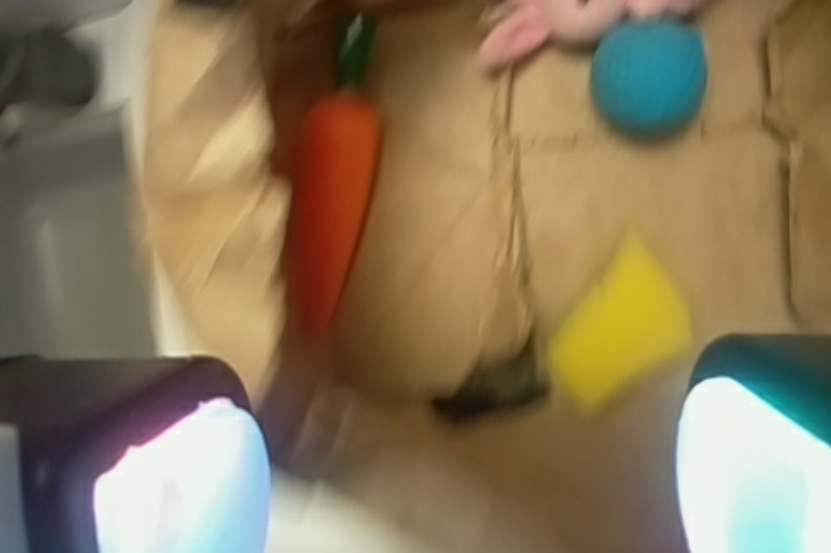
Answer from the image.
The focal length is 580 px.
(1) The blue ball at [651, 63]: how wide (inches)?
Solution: About 1.6 inches across.
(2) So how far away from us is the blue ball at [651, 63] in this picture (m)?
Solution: It's about 0.193 meters away.
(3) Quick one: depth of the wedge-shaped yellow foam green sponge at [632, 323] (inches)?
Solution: 8.0 inches, roughly.
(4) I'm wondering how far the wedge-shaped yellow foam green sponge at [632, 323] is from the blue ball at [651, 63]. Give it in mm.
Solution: They're about 91 millimeters apart.
